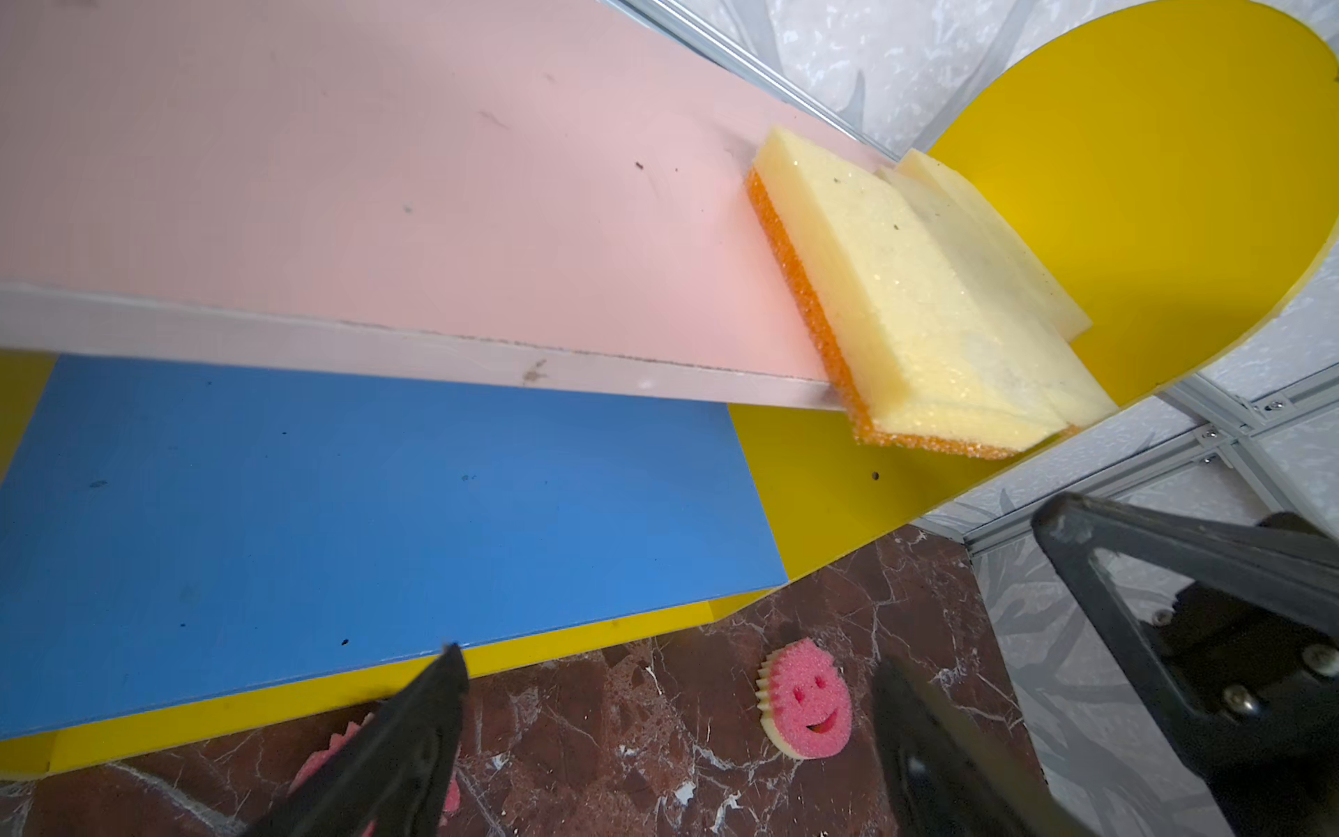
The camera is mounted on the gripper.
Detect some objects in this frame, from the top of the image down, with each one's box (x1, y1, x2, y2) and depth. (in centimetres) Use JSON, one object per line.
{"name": "yellow sponge", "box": [748, 129, 1115, 458], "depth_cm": 12.9}
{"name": "pink smiley sponge", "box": [757, 638, 852, 760], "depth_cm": 49.4}

